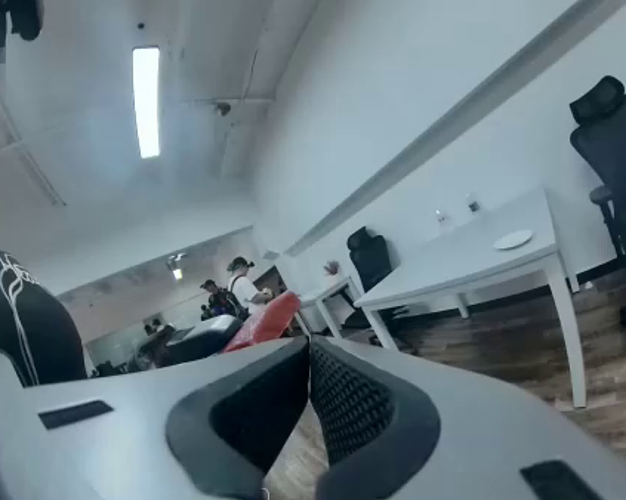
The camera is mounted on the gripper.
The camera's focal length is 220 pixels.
Prompt: Which is closer: the surface at (119,127), the plate at (512,240)?
Response: The closer one is the plate at (512,240).

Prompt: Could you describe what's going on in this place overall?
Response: This is a tilted view of a bright indoor workspace with pale walls, white tables, black office chairs and a wood-look floor. A gripper with dark textured fingers fills the foreground, and people wearing caps can be seen further back in the room.

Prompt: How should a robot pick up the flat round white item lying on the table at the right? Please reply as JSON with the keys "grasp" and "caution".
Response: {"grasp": "Pinch it by the rim, with one finger above and one below the edge", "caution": "Keep it level while lifting and avoid knocking the small items on the same table"}

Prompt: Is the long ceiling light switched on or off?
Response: The long ceiling light is switched on.

Prompt: Depth-wise, which is further back, the surface at (342,278) or the surface at (493,126)?
Response: the surface at (342,278)

Prompt: please estimate depth for the surface at (162,246)
I need it in feet.
Response: It's 9.0 ft away.

